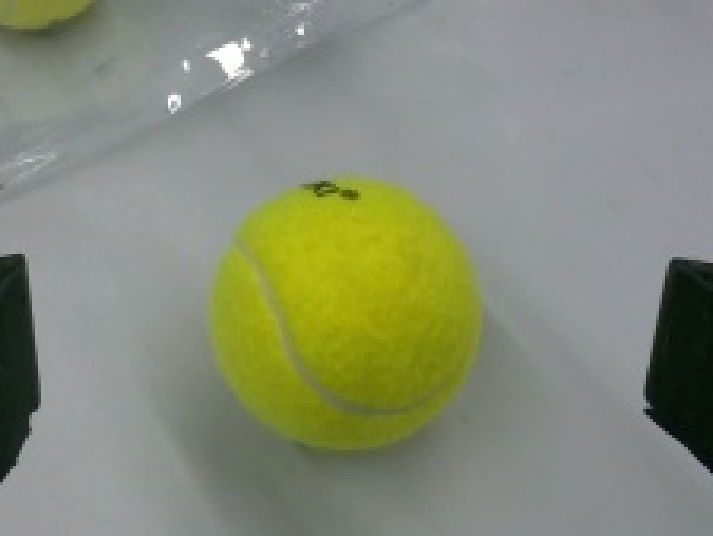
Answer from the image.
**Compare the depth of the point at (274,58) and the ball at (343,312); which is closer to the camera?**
The ball at (343,312).

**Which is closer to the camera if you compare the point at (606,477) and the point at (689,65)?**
The point at (606,477).

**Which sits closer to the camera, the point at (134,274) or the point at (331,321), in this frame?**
The point at (331,321).

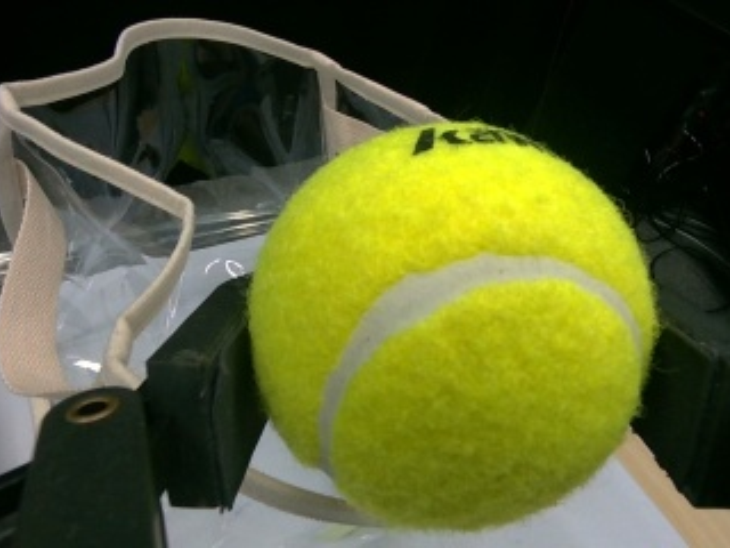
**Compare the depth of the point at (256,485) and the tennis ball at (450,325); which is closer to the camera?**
The tennis ball at (450,325).

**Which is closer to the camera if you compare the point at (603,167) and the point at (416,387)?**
The point at (416,387).

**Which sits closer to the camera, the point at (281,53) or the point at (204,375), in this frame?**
The point at (204,375).

